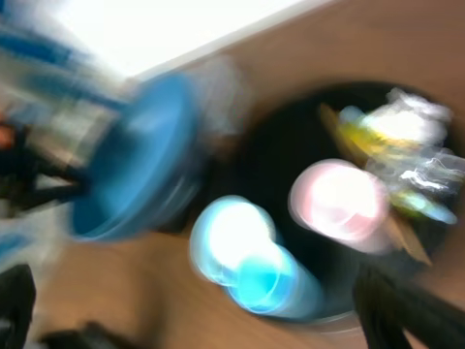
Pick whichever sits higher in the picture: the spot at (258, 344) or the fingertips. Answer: In the picture, the fingertips appear higher than the spot at (258, 344).
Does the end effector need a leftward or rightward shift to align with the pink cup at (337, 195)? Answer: Looks like right.
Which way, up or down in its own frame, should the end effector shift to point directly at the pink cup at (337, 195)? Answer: You'd move down.
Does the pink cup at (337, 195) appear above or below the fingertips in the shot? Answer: In the shot, the pink cup at (337, 195) is above the fingertips.
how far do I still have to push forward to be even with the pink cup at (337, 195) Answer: It's 20.6 cm.
